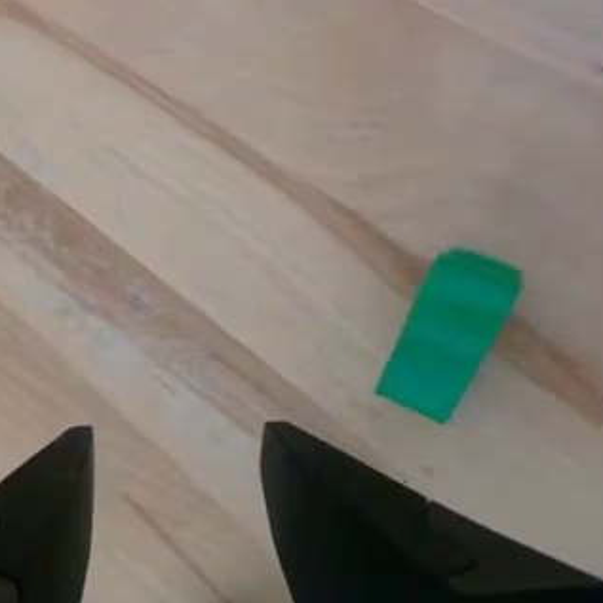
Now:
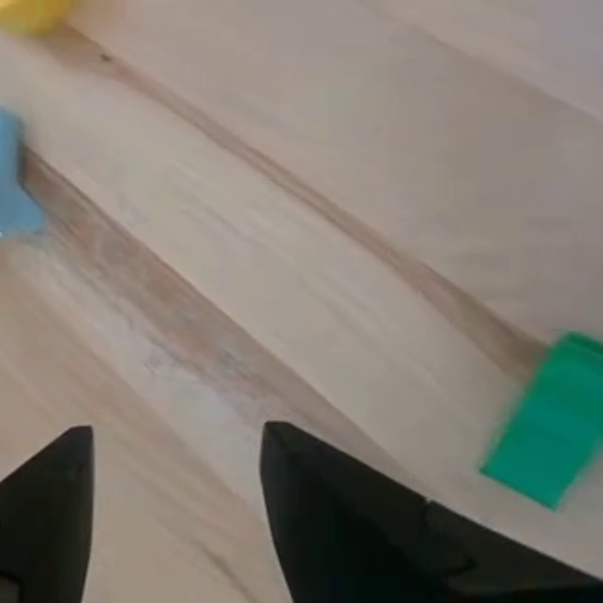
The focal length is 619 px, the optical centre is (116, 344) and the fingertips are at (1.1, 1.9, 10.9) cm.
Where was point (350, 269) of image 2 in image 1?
[251, 201]
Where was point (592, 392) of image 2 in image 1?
[472, 302]
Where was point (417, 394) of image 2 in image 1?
[317, 323]
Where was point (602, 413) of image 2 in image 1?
[483, 325]
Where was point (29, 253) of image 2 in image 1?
out of view
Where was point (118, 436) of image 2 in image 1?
[35, 391]
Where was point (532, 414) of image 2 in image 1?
[421, 332]
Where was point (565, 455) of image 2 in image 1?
[453, 370]
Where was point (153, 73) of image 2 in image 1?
[45, 9]
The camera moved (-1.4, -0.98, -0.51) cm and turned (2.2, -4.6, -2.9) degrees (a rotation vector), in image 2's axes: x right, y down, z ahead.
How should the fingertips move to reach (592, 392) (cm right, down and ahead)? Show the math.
In image 1: (472, 302)
Lens distortion: small
With the camera's turn undone = (472, 302) rotated by (-2.2, 4.6, 2.9) degrees = (542, 345)
Shift in x = 542 - 592 = -50 px
Pixels from centre = 542 - 116 = 426 px
Depth = (focal length * move right - pixels from centre * move ahead) / shift = (619 * (-1.4) - 426 * (-0.51)) / (-50) = (-866.6 - (-217.26)) / (-50) = -649.34 / (-50) = 13.0 cm
Right of the camera = (x - centre x) * depth / focal length = (592 - 116) * 13.0 / 619 = 10.0 cm
Down from the camera = (y - centre y) * depth / focal length = (392 - 344) * 13.0 / 619 = 1.0 cm
From the fingertips = (right, down, depth) - fingertips = (10.0, 1.0, 13.0) - (1.1, 1.9, 10.9) = (8.9, -0.9, 2.1) cm
Between the fingers? no
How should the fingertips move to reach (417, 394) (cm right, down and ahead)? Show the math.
In image 1: (317, 323)
Lens distortion: small
With the camera's turn undone = (317, 323) rotated by (-2.2, 4.6, 2.9) degrees = (374, 358)
Shift in x = 374 - 417 = -43 px
Pixels from centre = 374 - 116 = 258 px
Depth = (focal length * move right - pixels from centre * move ahead) / shift = (619 * (-1.4) - 258 * (-0.51)) / (-43) = (-866.6 - (-131.58)) / (-43) = -735.02 / (-43) = 17.1 cm
Right of the camera = (x - centre x) * depth / focal length = (417 - 116) * 17.1 / 619 = 8.3 cm
Down from the camera = (y - centre y) * depth / focal length = (394 - 344) * 17.1 / 619 = 1.4 cm
From the fingertips = (right, down, depth) - fingertips = (8.3, 1.4, 17.1) - (1.1, 1.9, 10.9) = (7.2, -0.5, 6.2) cm
Between the fingers? no
